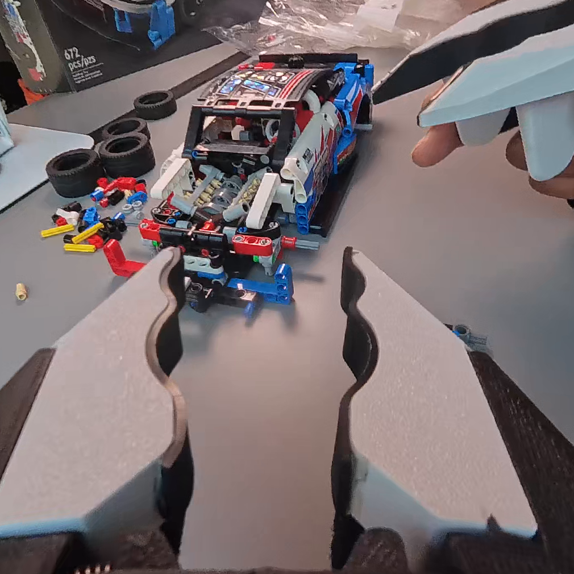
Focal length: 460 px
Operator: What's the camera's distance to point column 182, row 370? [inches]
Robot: 9.1 in.
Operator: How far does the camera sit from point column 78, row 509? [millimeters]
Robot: It's 62 mm away.
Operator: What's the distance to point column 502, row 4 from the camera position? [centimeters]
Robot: The depth is 21.7 cm.
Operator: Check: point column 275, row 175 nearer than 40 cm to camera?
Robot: Yes.
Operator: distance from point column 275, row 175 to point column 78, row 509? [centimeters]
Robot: About 23.5 cm, straight-line.
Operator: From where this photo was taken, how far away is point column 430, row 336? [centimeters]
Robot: I'd say 9.8 cm.
